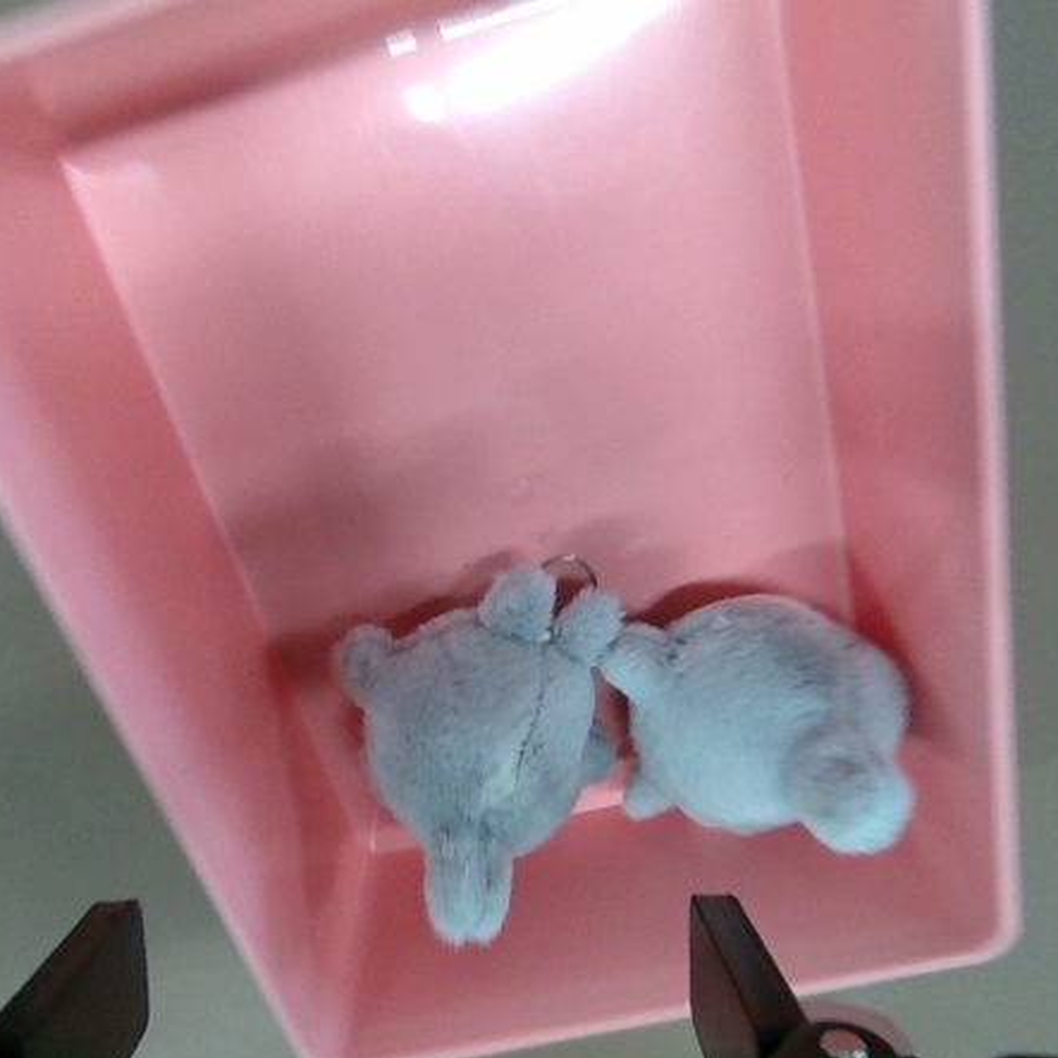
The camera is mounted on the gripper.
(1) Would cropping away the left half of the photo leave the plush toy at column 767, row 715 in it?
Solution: yes
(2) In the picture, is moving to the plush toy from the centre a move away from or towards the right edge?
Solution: towards
